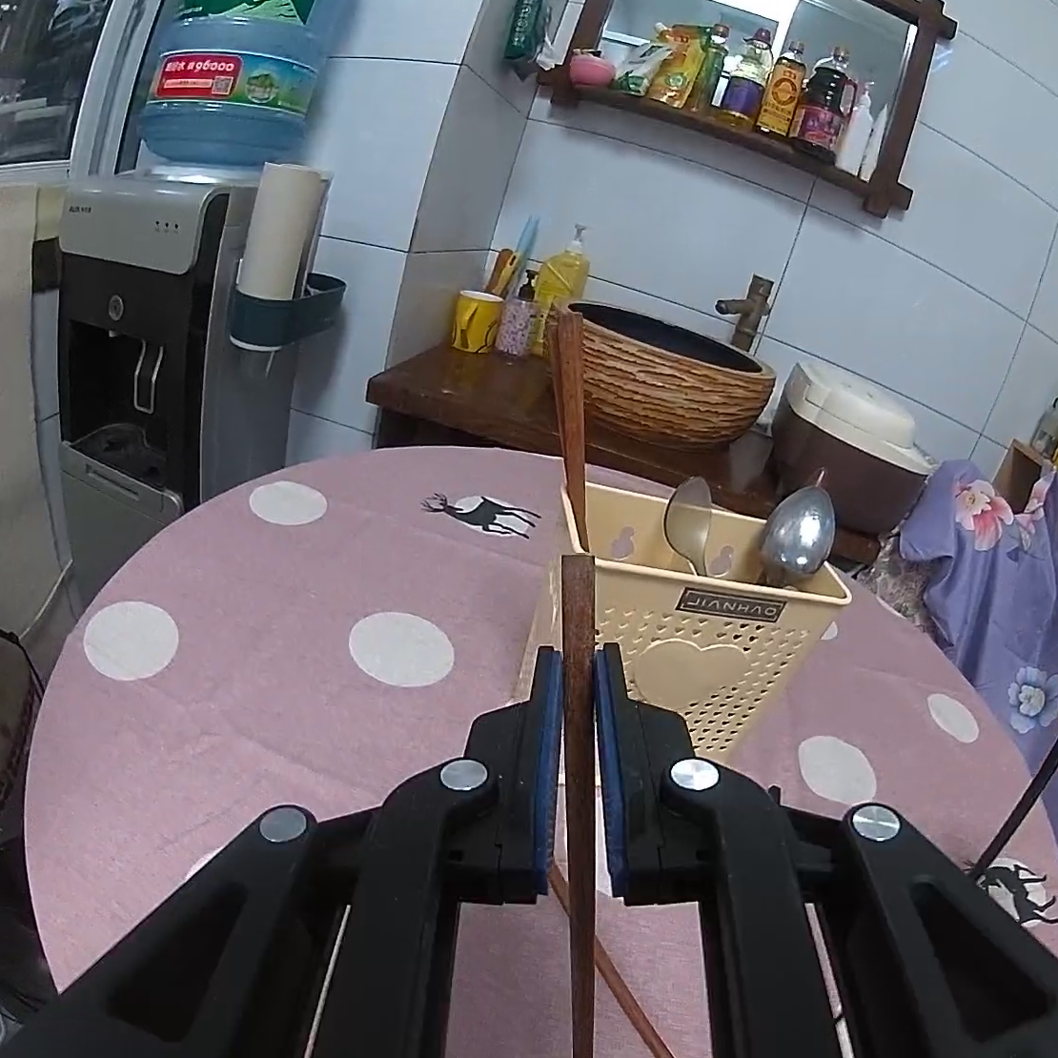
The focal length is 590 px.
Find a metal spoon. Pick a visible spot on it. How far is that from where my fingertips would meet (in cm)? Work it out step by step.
Where the fingertips would meet: at (578, 665), depth ≈ 13.1 cm
Metal spoon: at (685, 521), depth ≈ 28.3 cm
Forward = object depth - fingertip depth = 28.3 - 13.1 = 15.2 cm
Right of the fingertips ≈ 5.2 cm
Down from the fingertips ≈ -3.1 cm
Straight-line distance = √(forward² + right² + down²) = √(15.2² + 5.2² + (-3.1)²) = 16.4 cm
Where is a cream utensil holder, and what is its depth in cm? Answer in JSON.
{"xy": [712, 646], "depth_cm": 26.0}
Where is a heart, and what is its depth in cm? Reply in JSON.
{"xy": [670, 672], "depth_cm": 26.6}
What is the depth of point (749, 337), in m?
1.048
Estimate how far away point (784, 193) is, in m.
0.989
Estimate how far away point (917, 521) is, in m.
0.778
